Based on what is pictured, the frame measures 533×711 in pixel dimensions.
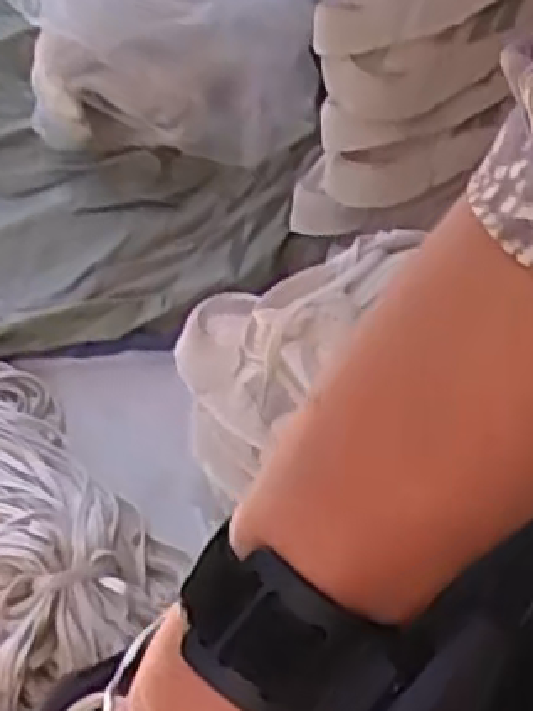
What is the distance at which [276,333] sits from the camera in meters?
0.593

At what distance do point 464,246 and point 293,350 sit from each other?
32.4cm

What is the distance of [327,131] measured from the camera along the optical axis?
2.908ft

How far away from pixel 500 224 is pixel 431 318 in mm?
29

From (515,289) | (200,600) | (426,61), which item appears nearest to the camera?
(515,289)

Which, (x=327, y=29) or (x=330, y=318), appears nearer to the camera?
(x=330, y=318)

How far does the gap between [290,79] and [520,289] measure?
0.897 metres

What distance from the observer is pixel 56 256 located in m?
1.080

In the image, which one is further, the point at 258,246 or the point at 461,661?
the point at 258,246

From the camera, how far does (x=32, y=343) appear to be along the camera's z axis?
1.022 metres

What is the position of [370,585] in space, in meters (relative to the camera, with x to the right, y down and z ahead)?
(0.027, 0.059, 0.278)

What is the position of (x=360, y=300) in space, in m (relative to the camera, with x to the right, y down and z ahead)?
(0.050, -0.029, 0.574)

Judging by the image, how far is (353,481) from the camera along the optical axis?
27.5cm

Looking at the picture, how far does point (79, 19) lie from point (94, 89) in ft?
0.235

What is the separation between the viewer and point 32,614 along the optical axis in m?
0.766

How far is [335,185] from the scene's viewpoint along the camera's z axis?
875 millimetres

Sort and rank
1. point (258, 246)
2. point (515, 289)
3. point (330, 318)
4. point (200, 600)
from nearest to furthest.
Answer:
point (515, 289) < point (200, 600) < point (330, 318) < point (258, 246)

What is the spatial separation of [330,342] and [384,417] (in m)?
0.298

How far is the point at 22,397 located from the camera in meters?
0.978

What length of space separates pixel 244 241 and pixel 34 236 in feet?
0.705

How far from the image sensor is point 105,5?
3.482 feet

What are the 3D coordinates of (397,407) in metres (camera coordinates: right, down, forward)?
(0.033, 0.013, 0.271)

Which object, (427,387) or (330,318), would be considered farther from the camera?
(330,318)
